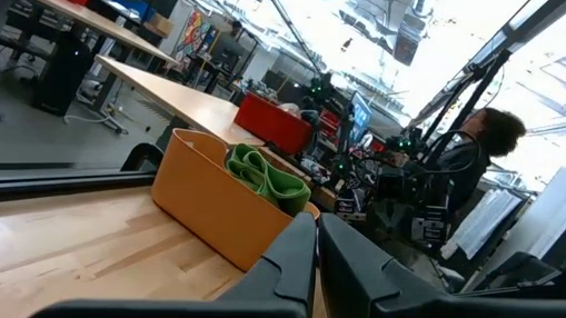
How wide is the green towel from the gripper's point of view (centimetres)? Round it. Return JSON.
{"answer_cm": 5}

What depth does the camera see the orange bin @ (214, 205) at (centimetres)? Round it. Return JSON.
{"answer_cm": 55}

